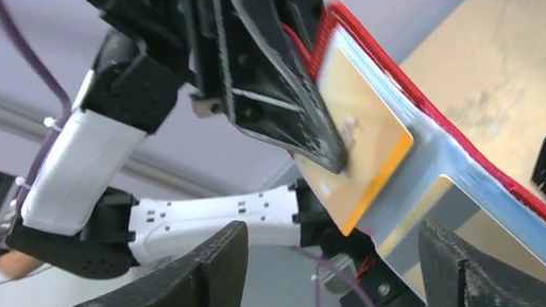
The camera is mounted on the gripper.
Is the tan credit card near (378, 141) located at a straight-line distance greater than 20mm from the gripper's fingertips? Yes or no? Yes.
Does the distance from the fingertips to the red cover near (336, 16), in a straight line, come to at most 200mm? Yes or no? Yes.
